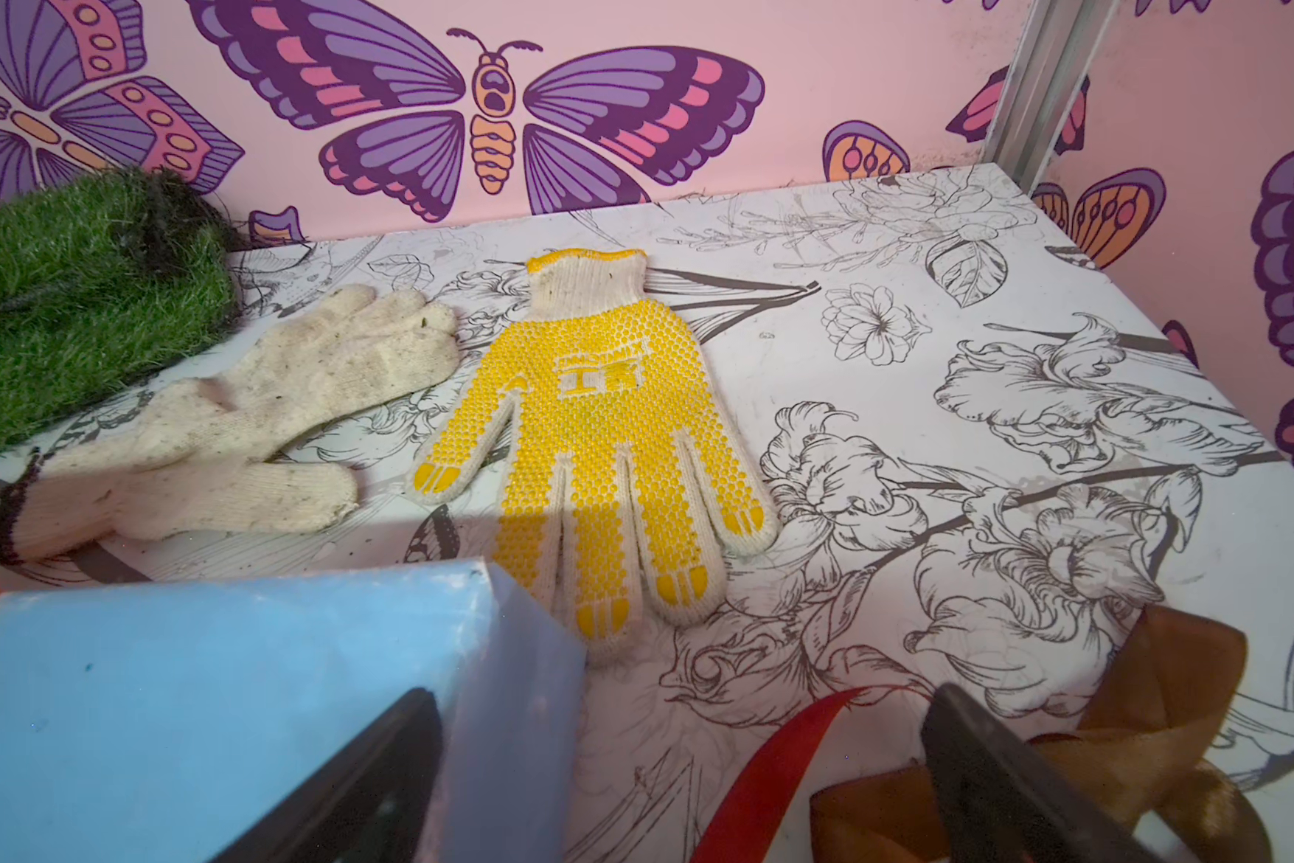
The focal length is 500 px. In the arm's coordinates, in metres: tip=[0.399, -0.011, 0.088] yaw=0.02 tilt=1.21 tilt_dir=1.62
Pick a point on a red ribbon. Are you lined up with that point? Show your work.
Red ribbon: pixel (764, 782)
Going straight down, the gripper lands at: (702, 796)
Gap right in the image ≈ 0.019 m
Gap up in the image ≈ 0.002 m
Image right, in the arm's axes = (cos(yaw), sin(yaw)) = (cos(0.02), sin(0.02)) = (1.000, 0.020)
Image up, in the arm's axes = (-sin(yaw), cos(yaw)) = (-0.020, 1.000)
Move = gap right * image right + gap up * image up = 0.019 * (1.000, 0.020) + 0.002 * (-0.020, 1.000) = (0.019, 0.002) m
New position = tip + move = (0.399, -0.011) + (0.019, 0.002) = (0.418, -0.009) m
Distance to move = sqrt(0.019^2 + 0.002^2) = 0.019 m
Lined up (within 0.02 m)? 0.019 < 0.02, so yes
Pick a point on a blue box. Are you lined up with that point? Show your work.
Blue box: pixel (214, 689)
Going straight down, the gripper lands at: (702, 796)
Gap right in the image ≈ -0.099 m
Gap up in the image ≈ 0.006 m
Image right, in the arm's axes = (cos(yaw), sin(yaw)) = (cos(0.02), sin(0.02)) = (1.000, 0.020)
Image up, in the arm's axes = (-sin(yaw), cos(yaw)) = (-0.020, 1.000)
Move = gap right * image right + gap up * image up = -0.099 * (1.000, 0.020) + 0.006 * (-0.020, 1.000) = (-0.099, 0.004) m
New position = tip + move = (0.399, -0.011) + (-0.099, 0.004) = (0.300, -0.007) m
Distance to move = sqrt((-0.099)^2 + 0.004^2) = 0.099 m
Lined up (within 0.02 m)? 0.099 >= 0.02, so no
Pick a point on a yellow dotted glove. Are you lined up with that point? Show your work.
Yellow dotted glove: pixel (603, 445)
Going straight down, the gripper lands at: (702, 796)
Gap right in the image ≈ -0.042 m
Gap up in the image ≈ 0.127 m
Image right, in the arm's axes = (cos(yaw), sin(yaw)) = (cos(0.02), sin(0.02)) = (1.000, 0.020)
Image up, in the arm's axes = (-sin(yaw), cos(yaw)) = (-0.020, 1.000)
Move = gap right * image right + gap up * image up = -0.042 * (1.000, 0.020) + 0.127 * (-0.020, 1.000) = (-0.045, 0.126) m
New position = tip + move = (0.399, -0.011) + (-0.045, 0.126) = (0.354, 0.115) m
Distance to move = sqrt((-0.045)^2 + 0.126^2) = 0.134 m
Lined up (within 0.02 m)? 0.134 >= 0.02, so no
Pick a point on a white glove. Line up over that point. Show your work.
White glove: pixel (236, 428)
Going straight down, the gripper lands at: (702, 796)
Gap right in the image ≈ -0.236 m
Gap up in the image ≈ 0.146 m
Image right, in the arm's axes = (cos(yaw), sin(yaw)) = (cos(0.02), sin(0.02)) = (1.000, 0.020)
Image up, in the arm's axes = (-sin(yaw), cos(yaw)) = (-0.020, 1.000)
Move = gap right * image right + gap up * image up = -0.236 * (1.000, 0.020) + 0.146 * (-0.020, 1.000) = (-0.239, 0.141) m
New position = tip + move = (0.399, -0.011) + (-0.239, 0.141) = (0.160, 0.130) m
Distance to move = sqrt((-0.239)^2 + 0.141^2) = 0.277 m
Lined up before moving (within 0.02 m)? 0.277 >= 0.02, so no
